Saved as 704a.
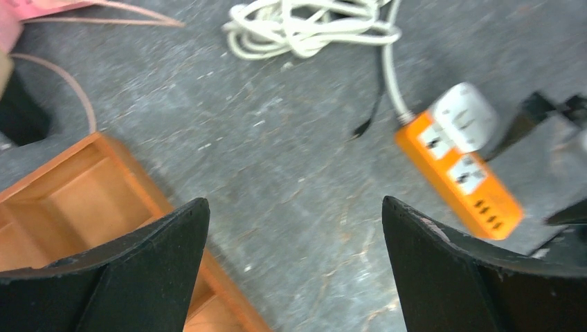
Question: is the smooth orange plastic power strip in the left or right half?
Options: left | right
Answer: right

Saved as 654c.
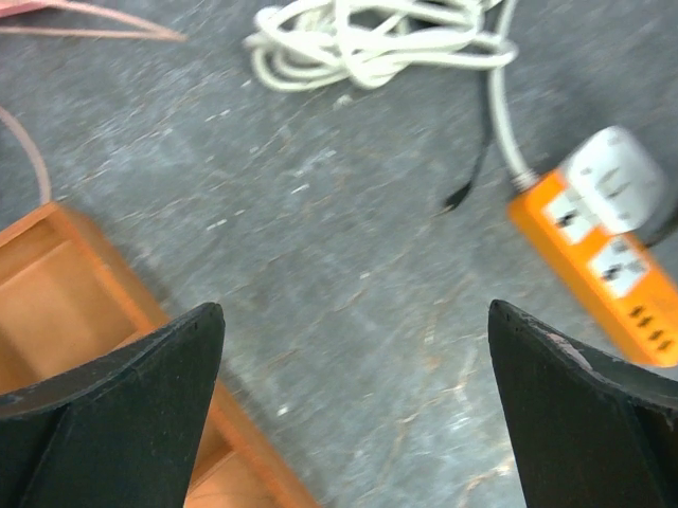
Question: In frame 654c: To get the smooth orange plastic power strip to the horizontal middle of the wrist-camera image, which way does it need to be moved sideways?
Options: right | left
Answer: left

